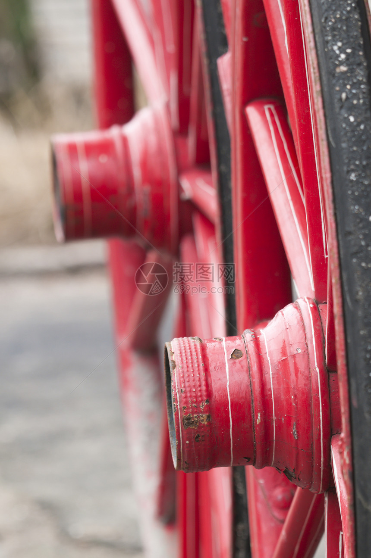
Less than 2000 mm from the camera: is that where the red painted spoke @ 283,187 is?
Yep

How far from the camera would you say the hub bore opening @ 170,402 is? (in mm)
922 mm

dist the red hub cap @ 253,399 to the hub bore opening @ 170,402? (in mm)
92 mm

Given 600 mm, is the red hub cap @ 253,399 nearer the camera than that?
Nope

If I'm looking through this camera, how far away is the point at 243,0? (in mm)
942 mm

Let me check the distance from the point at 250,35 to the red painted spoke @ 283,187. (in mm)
153 mm

